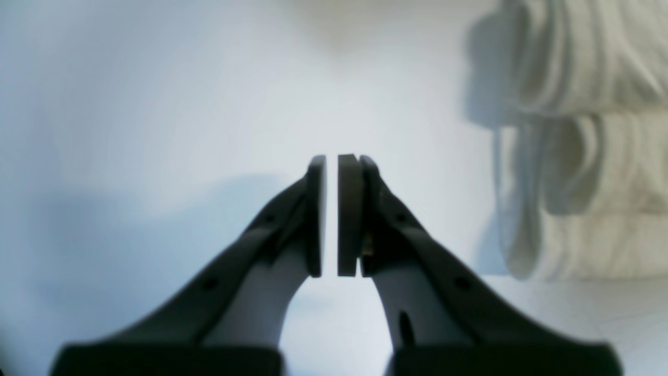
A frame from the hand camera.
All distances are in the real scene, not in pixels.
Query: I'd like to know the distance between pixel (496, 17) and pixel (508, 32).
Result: ~0.9 cm
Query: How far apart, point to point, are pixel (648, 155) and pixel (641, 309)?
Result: ~8.3 cm
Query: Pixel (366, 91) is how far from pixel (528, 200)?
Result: ~10.4 cm
